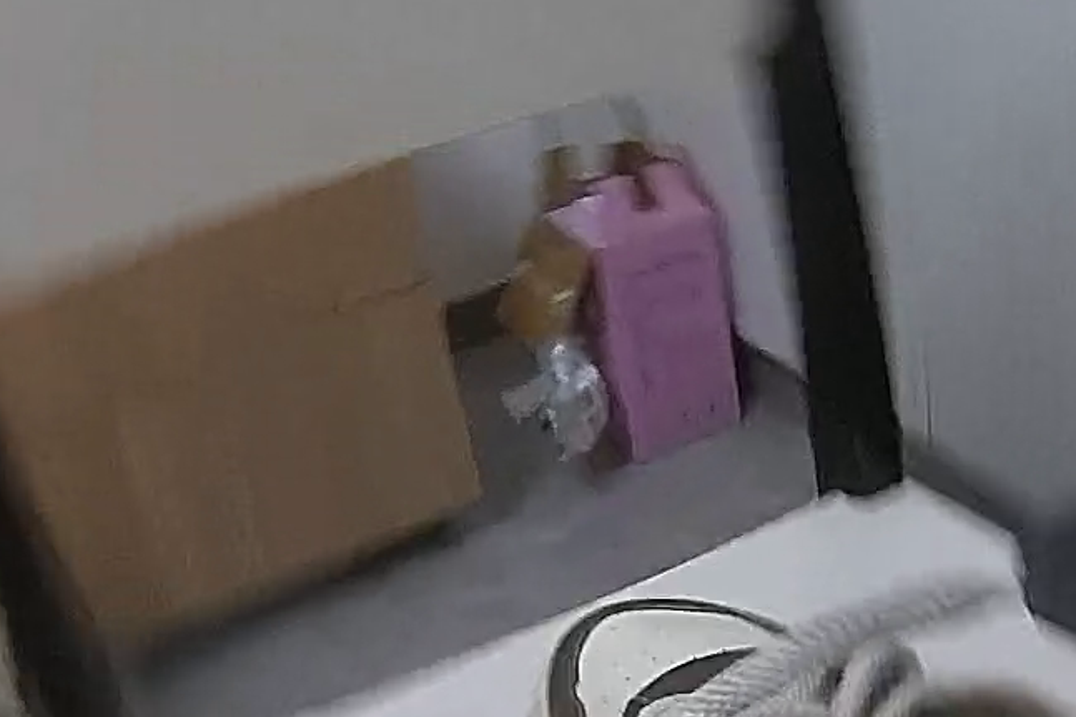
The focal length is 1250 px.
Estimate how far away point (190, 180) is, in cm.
35.8
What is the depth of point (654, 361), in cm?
128.2
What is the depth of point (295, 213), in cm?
101.3
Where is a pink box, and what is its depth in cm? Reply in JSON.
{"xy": [654, 237], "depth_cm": 121.7}
